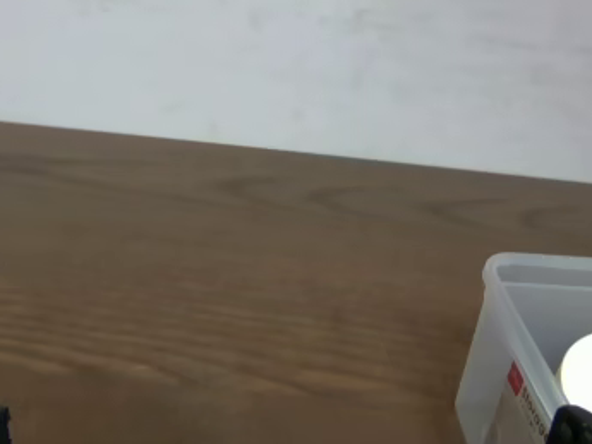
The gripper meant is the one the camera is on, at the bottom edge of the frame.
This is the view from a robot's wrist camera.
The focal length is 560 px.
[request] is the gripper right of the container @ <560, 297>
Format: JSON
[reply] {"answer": false}
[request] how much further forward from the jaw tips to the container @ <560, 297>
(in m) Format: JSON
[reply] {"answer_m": 0.174}
